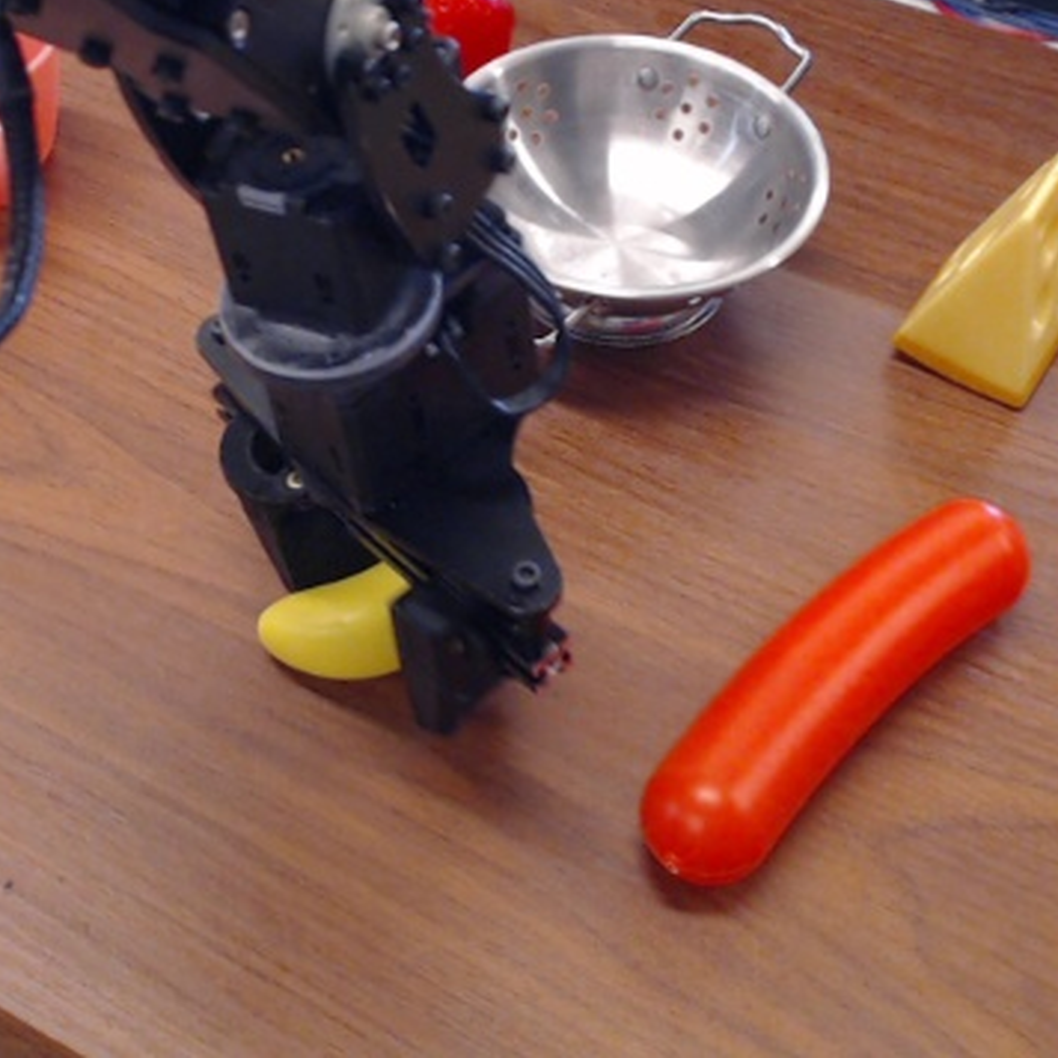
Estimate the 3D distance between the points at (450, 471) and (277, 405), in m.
0.035
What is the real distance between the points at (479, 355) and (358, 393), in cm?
3.1
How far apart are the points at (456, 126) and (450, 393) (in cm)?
6.1
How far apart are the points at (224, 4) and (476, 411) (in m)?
0.129
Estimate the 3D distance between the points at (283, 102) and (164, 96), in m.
0.021
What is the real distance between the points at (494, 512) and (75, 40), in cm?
13.7
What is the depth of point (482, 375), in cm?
34.0
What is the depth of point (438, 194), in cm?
29.4
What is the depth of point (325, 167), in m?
0.290
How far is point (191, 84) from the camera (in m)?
0.246
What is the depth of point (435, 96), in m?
0.283
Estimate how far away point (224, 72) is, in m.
0.234
